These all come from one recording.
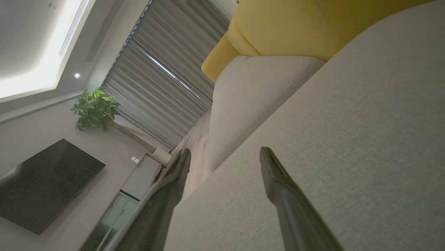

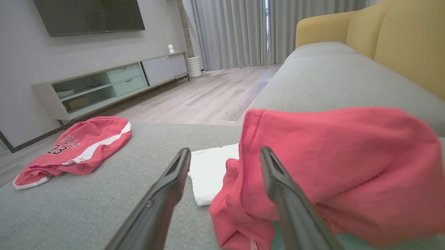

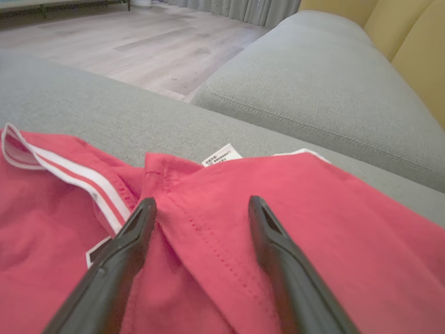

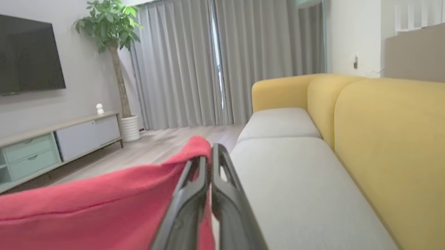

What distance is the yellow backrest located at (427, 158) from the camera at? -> In this image, the depth of the yellow backrest located at (427, 158) is roughly 52 cm.
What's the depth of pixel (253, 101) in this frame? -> The range from the camera to pixel (253, 101) is 281 cm.
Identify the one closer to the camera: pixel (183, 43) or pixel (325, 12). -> Looking at pixel (183, 43) and pixel (325, 12), the camera sits closer to pixel (325, 12).
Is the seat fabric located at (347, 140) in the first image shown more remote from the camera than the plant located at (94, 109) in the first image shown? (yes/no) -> No.
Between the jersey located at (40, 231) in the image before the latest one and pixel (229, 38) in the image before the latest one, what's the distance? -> Measured in 3D, the distance from the jersey located at (40, 231) in the image before the latest one to pixel (229, 38) in the image before the latest one is 253 cm.
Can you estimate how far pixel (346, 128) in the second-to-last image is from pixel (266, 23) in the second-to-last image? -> Going straight from pixel (266, 23) in the second-to-last image to pixel (346, 128) in the second-to-last image covers 322 cm.
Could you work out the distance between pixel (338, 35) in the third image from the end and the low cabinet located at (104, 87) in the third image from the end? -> distance from pixel (338, 35) in the third image from the end to the low cabinet located at (104, 87) in the third image from the end is roughly 276 cm
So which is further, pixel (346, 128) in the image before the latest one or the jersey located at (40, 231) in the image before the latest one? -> Looking at pixel (346, 128) in the image before the latest one and the jersey located at (40, 231) in the image before the latest one, the one further back is pixel (346, 128) in the image before the latest one.
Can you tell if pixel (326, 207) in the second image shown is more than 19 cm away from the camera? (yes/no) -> No.
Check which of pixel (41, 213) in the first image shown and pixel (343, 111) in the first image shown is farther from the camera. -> Between pixel (41, 213) in the first image shown and pixel (343, 111) in the first image shown, the one lying at greater depth is pixel (41, 213) in the first image shown.
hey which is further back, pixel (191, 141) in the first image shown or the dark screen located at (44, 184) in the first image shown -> Of the two, pixel (191, 141) in the first image shown and the dark screen located at (44, 184) in the first image shown, the farther is pixel (191, 141) in the first image shown.
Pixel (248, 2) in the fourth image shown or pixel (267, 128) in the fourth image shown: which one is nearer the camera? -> Between pixel (248, 2) in the fourth image shown and pixel (267, 128) in the fourth image shown, the one that comes first in depth is pixel (267, 128) in the fourth image shown.
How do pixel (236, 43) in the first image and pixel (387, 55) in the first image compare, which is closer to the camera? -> Comparing pixel (236, 43) in the first image and pixel (387, 55) in the first image, the smaller distance from the camera belongs to pixel (387, 55) in the first image.
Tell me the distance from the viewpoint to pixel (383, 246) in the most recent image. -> Along the camera's viewing axis, pixel (383, 246) in the most recent image is 57 cm out.
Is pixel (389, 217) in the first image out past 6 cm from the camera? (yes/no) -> Yes.
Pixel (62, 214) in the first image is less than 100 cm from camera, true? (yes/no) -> No.
